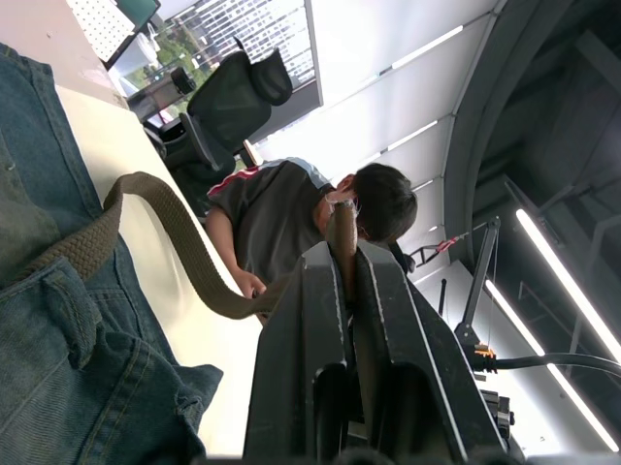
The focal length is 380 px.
Which of the point at (x=28, y=416) and the point at (x=110, y=415) is at the front, depth-wise? Return JSON.
Answer:
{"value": "point at (x=28, y=416)"}
Please determine how far apart the seated person located at (x=292, y=207) and the point at (x=306, y=320) are. (Unit: inches) Return JSON.
Answer:
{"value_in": 37.3}
Kindly provide the distance between the point at (x=28, y=416) and the point at (x=110, y=415). (Unit: inches) Return JSON.
Answer:
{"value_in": 1.7}
How far away does the seated person located at (x=292, y=207) sit from the point where this was shot (inches)? Return JSON.
Answer:
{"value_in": 39.8}
Please determine how far apart the point at (x=267, y=242) and the point at (x=158, y=394) are. (Unit: inches) Return JSON.
Answer:
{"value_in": 31.0}
Looking at this photo, what's the depth of the point at (x=80, y=198) (inches)? Return JSON.
Answer:
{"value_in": 11.2}
Which has the lower depth value, the point at (x=267, y=242) or the point at (x=306, y=320)? Return JSON.
Answer:
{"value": "point at (x=306, y=320)"}
How far is the point at (x=80, y=198) away from the point at (x=114, y=174) (inches)? Return JSON.
Answer:
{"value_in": 3.5}
